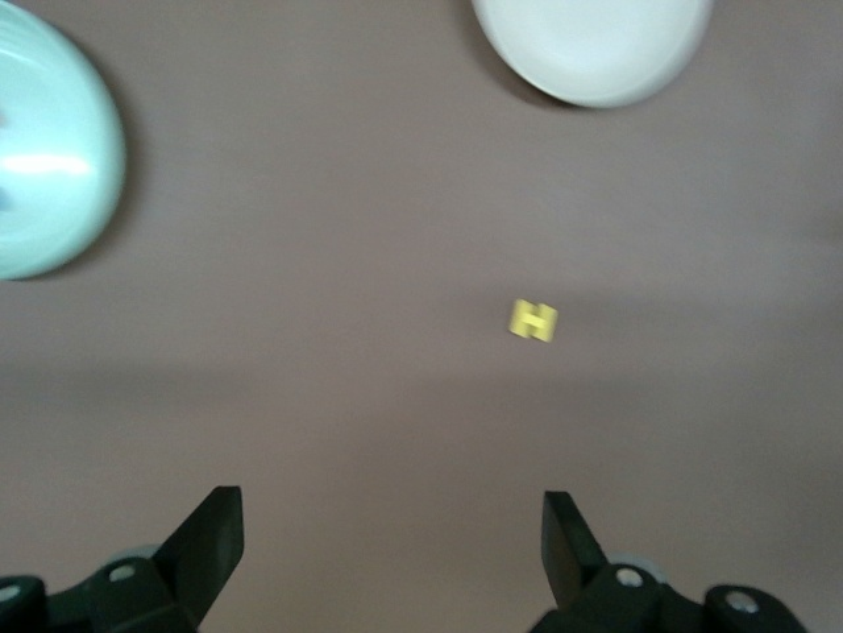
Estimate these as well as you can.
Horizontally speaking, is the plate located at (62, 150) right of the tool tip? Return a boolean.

False

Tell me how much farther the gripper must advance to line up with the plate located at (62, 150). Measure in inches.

Still 9.4 inches.

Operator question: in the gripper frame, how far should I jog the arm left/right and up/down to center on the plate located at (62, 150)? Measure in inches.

Shift 10.5 inches left and 6.8 inches up.

